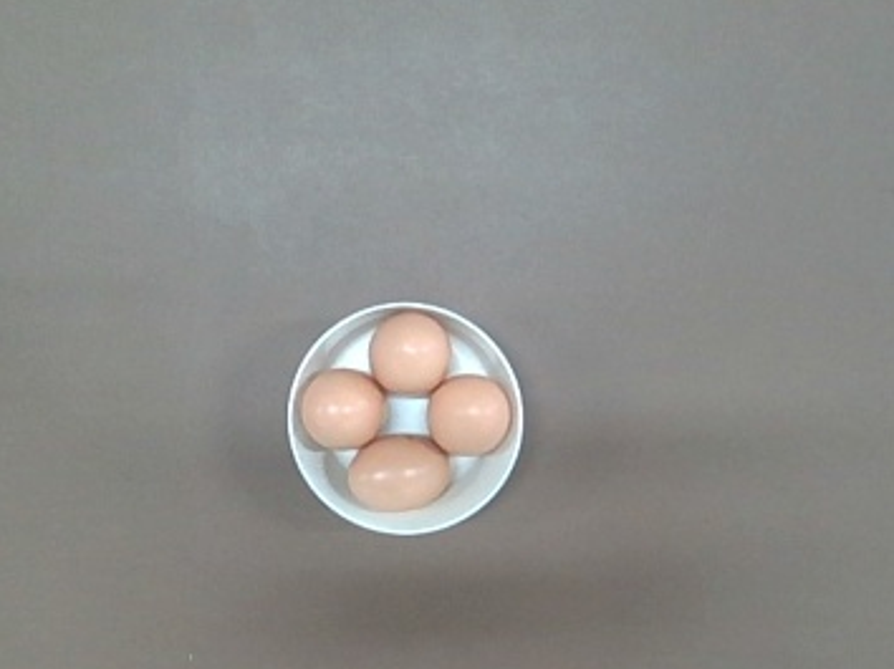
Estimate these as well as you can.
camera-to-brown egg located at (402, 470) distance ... 50.5cm
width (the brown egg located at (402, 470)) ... 5.1cm
